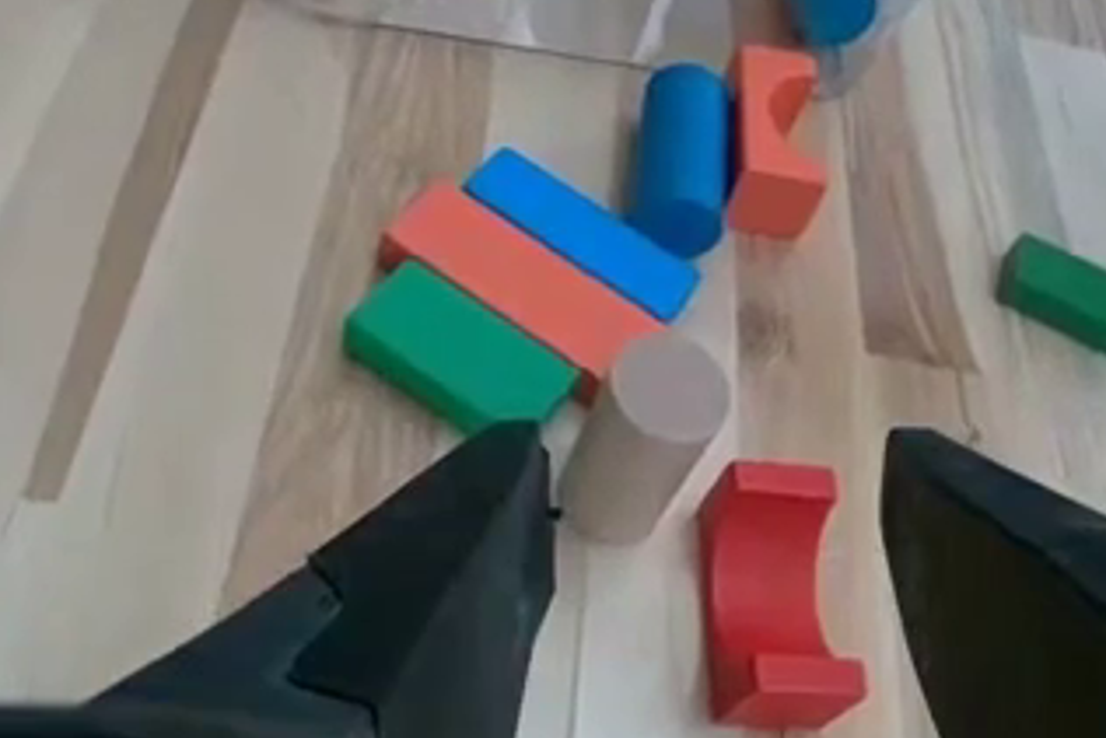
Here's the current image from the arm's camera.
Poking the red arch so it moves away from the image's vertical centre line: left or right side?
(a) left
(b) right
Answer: (a) left
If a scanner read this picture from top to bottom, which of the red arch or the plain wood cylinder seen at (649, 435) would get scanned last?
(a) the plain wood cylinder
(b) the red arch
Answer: (b) the red arch
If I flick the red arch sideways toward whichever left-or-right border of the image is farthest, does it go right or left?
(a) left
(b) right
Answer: (a) left
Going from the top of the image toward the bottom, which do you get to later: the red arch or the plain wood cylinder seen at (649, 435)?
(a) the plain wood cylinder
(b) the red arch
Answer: (b) the red arch
